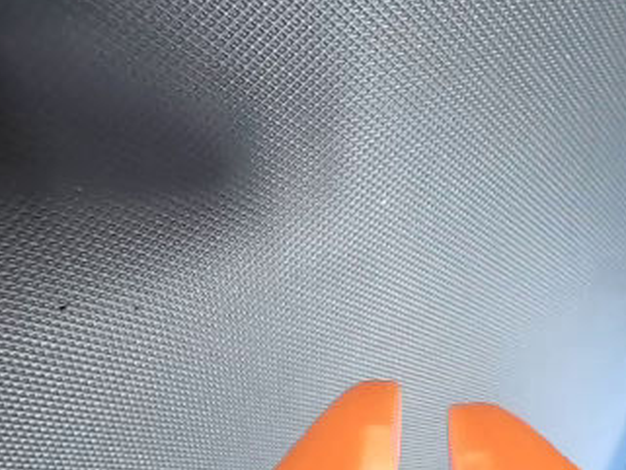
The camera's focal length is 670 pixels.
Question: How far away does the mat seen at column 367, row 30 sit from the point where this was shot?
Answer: 5.6 in from the camera.

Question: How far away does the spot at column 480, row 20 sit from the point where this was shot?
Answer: 6.1 in from the camera.

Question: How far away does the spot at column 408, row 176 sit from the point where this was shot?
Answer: 6.9 in from the camera.

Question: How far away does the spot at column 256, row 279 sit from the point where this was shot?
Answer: 6.8 in from the camera.

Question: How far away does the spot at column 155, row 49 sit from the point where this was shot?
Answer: 5.0 in from the camera.

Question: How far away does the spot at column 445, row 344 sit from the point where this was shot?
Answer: 9.1 in from the camera.

